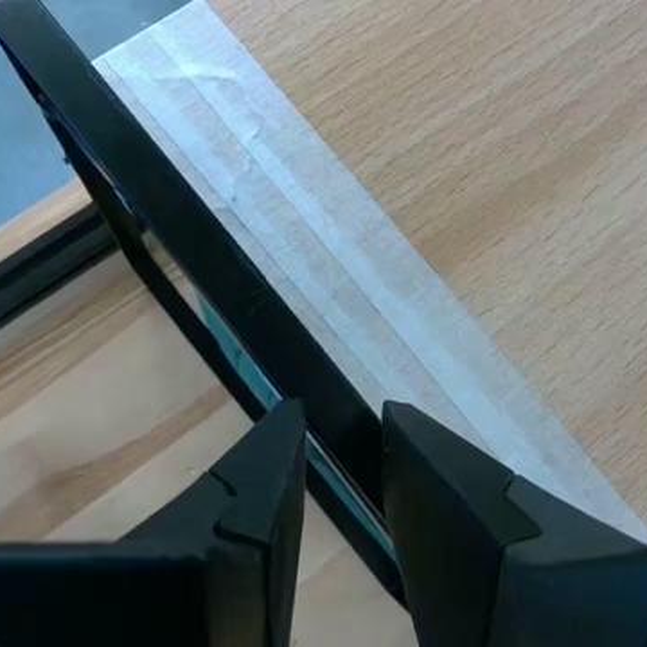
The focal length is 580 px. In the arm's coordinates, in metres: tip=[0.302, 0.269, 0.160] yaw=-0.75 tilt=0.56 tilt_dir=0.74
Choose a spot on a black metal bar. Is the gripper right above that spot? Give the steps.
Black metal bar: at (137, 186)
Where the gripper would land: (353, 429)
Error right in the picture ~ -0.042 m
Error up in the picture ~ 0.046 m
Picture right, in the arm's axes = (cos(yaw), sin(yaw)) = (cos(-0.75), sin(-0.75)) = (0.732, -0.682)
Picture up, in the arm's axes = (-sin(yaw), cos(yaw)) = (0.682, 0.732)
Move = error right * picture right + error up * picture up = -0.042 * (0.732, -0.682) + 0.046 * (0.682, 0.732) = (0.001, 0.062) m
Target = tip + move = (0.302, 0.269) + (0.001, 0.062) = (0.303, 0.331) m
Length of the move = sqrt(0.001**2 + 0.062**2) = 0.062 m
Lined up (within 0.02 m)? 0.062 >= 0.02, so no
